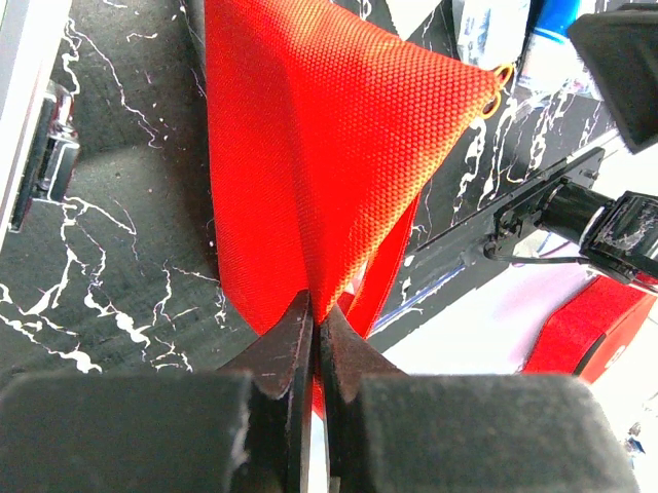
Could you check if the surface at [395, 163] is closer to the camera than 6 inches? (Y/N)
=> Y
Work out how far the surface at [510, 244] is from the surface at [367, 100].
=> roughly 17.3 inches
farther from camera: the surface at [504, 202] or the surface at [135, 337]?
=> The surface at [504, 202] is deeper.
Guess how far the surface at [81, 276] is from the lens.
=> Looks like 8.5 inches.
